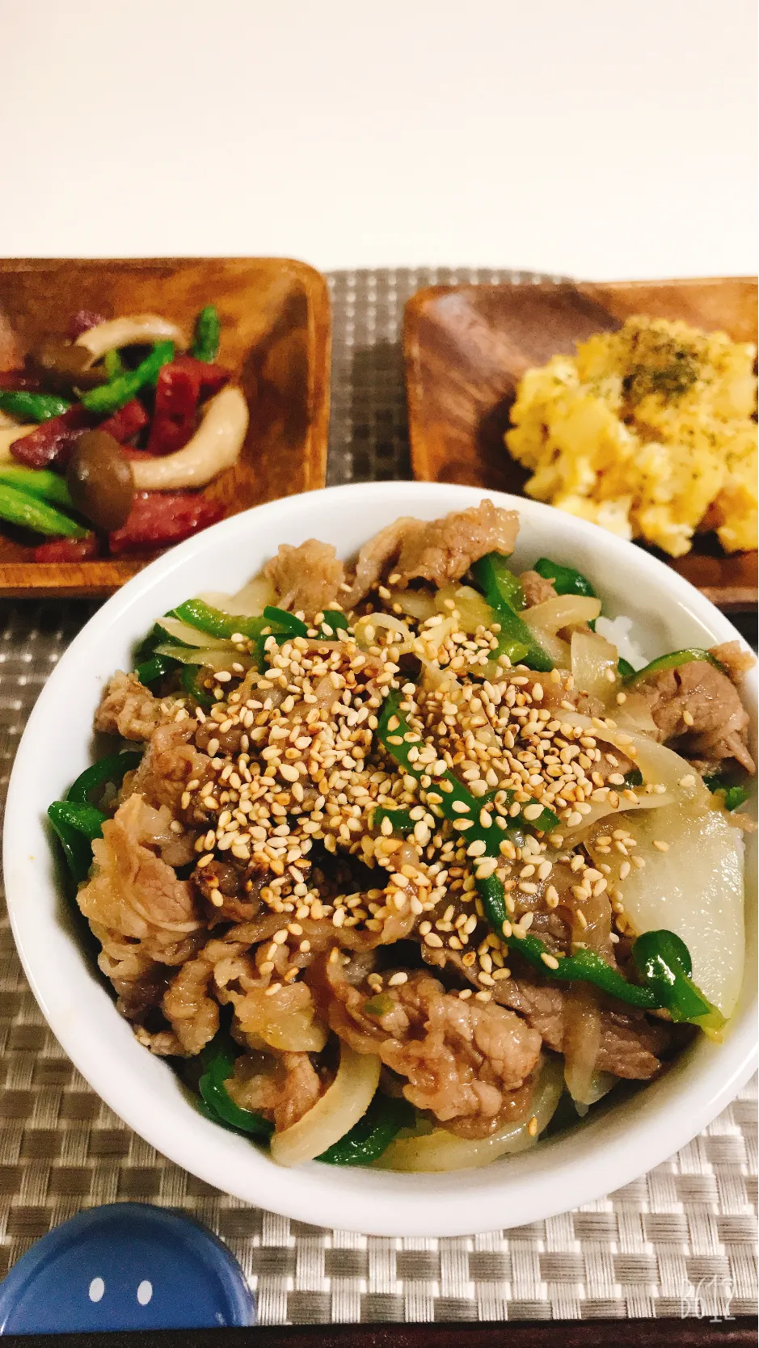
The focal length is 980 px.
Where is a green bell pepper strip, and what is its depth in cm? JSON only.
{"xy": [583, 962], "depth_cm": 16.1}
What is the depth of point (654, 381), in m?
0.277
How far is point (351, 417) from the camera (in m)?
0.309
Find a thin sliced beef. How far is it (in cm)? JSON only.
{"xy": [137, 898], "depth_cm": 16.0}
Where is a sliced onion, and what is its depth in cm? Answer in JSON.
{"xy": [690, 889], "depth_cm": 17.0}
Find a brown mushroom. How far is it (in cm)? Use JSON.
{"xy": [101, 480], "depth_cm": 26.0}
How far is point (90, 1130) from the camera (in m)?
0.199
